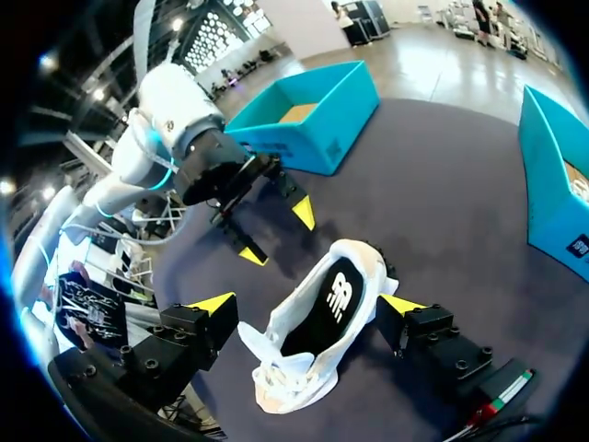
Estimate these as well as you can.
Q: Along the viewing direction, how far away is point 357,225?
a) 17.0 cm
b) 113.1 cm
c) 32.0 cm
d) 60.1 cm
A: c
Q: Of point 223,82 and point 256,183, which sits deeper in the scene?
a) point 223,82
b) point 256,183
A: a
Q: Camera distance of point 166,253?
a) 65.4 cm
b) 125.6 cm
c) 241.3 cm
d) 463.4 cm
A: a
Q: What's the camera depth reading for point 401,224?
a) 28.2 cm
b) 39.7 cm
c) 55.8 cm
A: a
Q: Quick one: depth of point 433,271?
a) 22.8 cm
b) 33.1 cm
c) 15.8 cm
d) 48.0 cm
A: a
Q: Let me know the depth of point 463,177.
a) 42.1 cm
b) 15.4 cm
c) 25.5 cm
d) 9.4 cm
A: c
